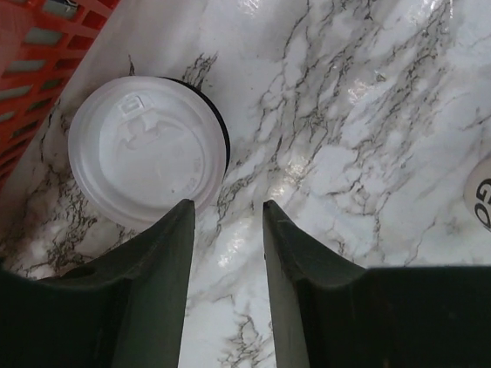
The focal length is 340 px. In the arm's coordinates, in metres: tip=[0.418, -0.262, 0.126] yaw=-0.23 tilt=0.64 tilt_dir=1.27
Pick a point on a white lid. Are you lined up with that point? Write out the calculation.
White lid: at (147, 145)
Spot straight below the gripper: (226, 169)
Error right in the image ≈ -0.049 m
Error up in the image ≈ 0.014 m
Image right, in the arm's axes = (cos(yaw), sin(yaw)) = (cos(-0.23), sin(-0.23)) = (0.974, -0.228)
Image up, in the arm's axes = (-sin(yaw), cos(yaw)) = (0.228, 0.974)
Move = error right × image right + error up × image up = -0.049 × (0.974, -0.228) + 0.014 × (0.228, 0.974) = (-0.045, 0.025) m
Goal = tip + move = (0.418, -0.262) + (-0.045, 0.025) = (0.373, -0.237) m
Distance to move = √((-0.045)² + 0.025²) = 0.051 m
Lined up (within 0.02 m)? 0.051 ≥ 0.02, so no
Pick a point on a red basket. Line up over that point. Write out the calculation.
Red basket: at (16, 73)
Spot straight below the gripper: (226, 169)
Error right in the image ≈ -0.087 m
Error up in the image ≈ 0.057 m
Image right, in the arm's axes = (cos(yaw), sin(yaw)) = (cos(-0.23), sin(-0.23)) = (0.974, -0.228)
Image up, in the arm's axes = (-sin(yaw), cos(yaw)) = (0.228, 0.974)
Move = error right × image right + error up × image up = -0.087 × (0.974, -0.228) + 0.057 × (0.228, 0.974) = (-0.072, 0.075) m
Goal = tip + move = (0.418, -0.262) + (-0.072, 0.075) = (0.346, -0.187) m
Distance to move = √((-0.072)² + 0.075²) = 0.104 m
Lined up before moving (within 0.02 m)? 0.104 ≥ 0.02, so no
